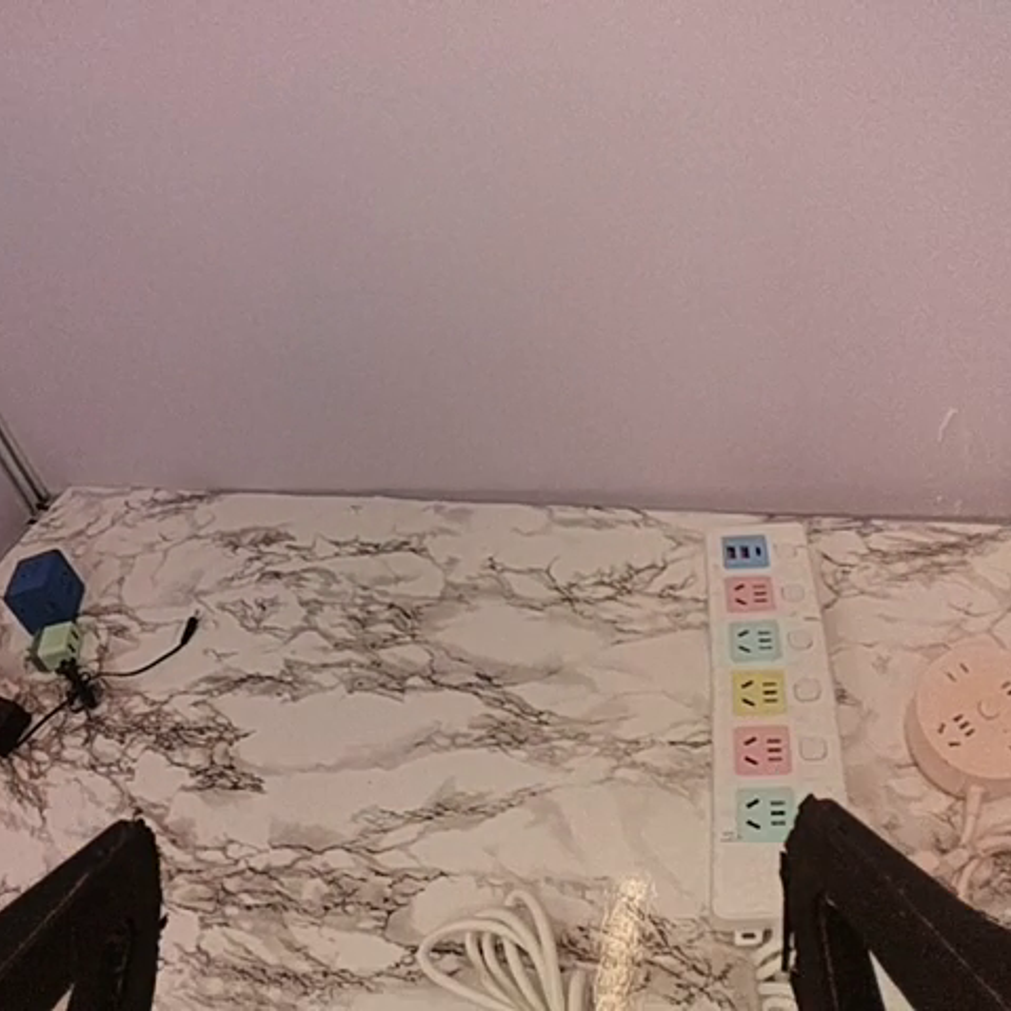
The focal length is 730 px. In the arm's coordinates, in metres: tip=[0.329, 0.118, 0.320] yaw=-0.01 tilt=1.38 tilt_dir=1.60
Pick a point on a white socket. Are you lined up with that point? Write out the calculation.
White socket: at (978, 715)
Where the gripper would land if lowered vertically: below the image
Gap right in the image ≈ 0.261 m
Gap up in the image ≈ 0.157 m
Image right, in the arm's axes = (cos(yaw), sin(yaw)) = (cos(-0.01), sin(-0.01)) = (1.000, -0.010)
Image up, in the arm's axes = (-sin(yaw), cos(yaw)) = (0.010, 1.000)
Move = gap right × image right + gap up × image up = 0.261 × (1.000, -0.010) + 0.157 × (0.010, 1.000) = (0.263, 0.154) m
Goal = tip + move = (0.329, 0.118) + (0.263, 0.154) = (0.592, 0.272) m
Distance to move = √(0.263² + 0.154²) = 0.305 m
Lined up (within 0.02 m)? 0.305 ≥ 0.02, so no
